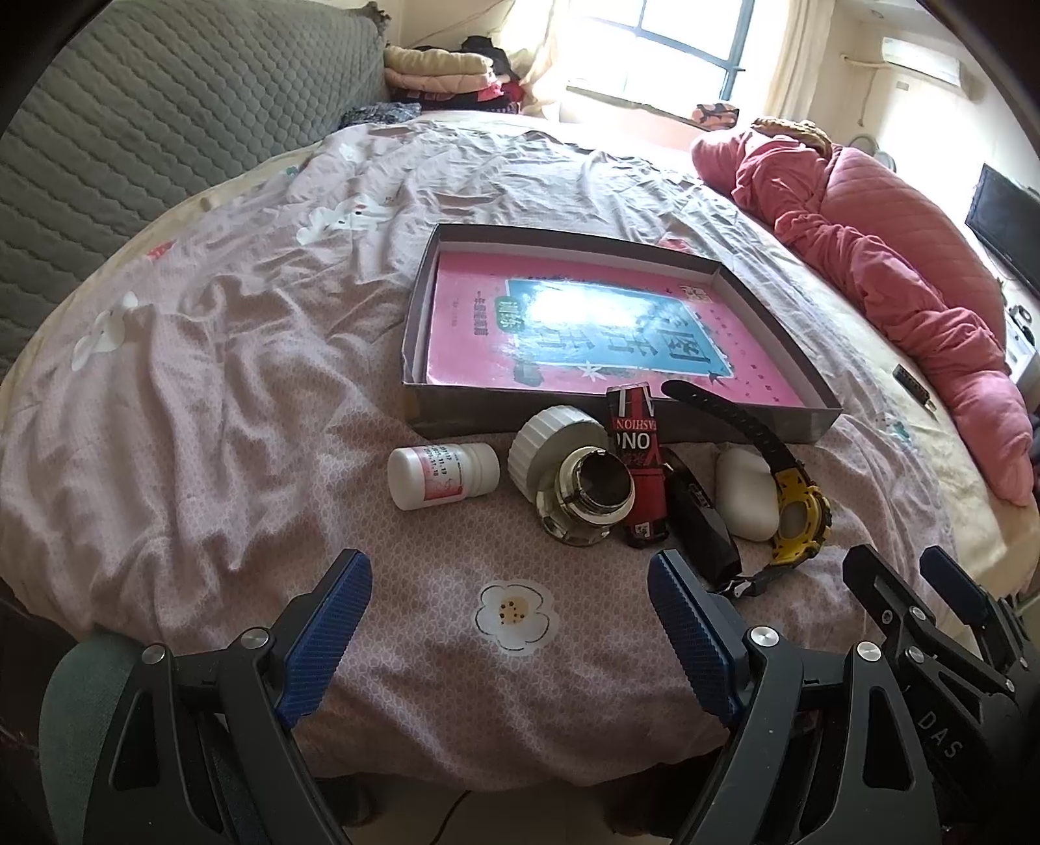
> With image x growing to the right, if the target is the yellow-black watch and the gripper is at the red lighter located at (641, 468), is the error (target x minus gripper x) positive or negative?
Positive.
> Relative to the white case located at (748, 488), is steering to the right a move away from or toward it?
Toward.
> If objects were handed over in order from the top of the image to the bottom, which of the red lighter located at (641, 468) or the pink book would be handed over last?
The red lighter.
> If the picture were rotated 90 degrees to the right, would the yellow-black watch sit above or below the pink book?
Below.
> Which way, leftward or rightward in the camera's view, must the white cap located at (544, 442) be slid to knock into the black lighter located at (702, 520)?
Rightward.
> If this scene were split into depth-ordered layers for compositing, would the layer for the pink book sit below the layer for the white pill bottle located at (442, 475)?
Yes.
